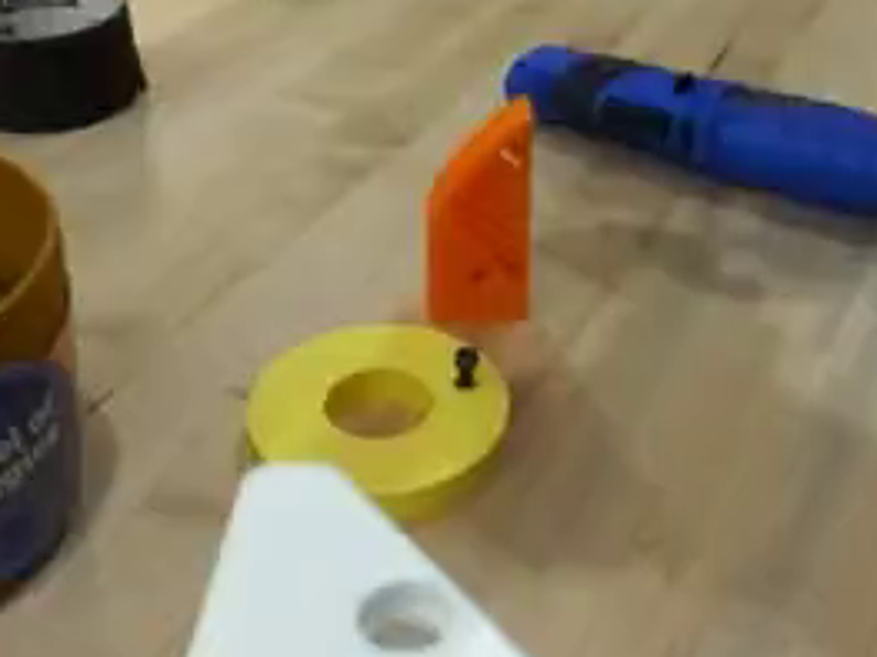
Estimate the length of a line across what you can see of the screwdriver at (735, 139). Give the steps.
True span: about 4.4 cm
Opposite edges: (725, 182), (749, 88)
Span in pixels = sqrt((749 - 725)^2 + (182 - 88)^2) = 97 px
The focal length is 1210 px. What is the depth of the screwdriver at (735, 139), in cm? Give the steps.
Distance = focal length * true span / span in pixels = 1210 * 4.4 / 97 = 54.9 cm
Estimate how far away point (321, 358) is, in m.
0.43
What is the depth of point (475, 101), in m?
0.63
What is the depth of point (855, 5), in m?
0.76
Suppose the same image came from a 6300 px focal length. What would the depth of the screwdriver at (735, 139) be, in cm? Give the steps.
Distance = focal length * true span / span in pixels = 6300 * 4.4 / 97 = 285.8 cm
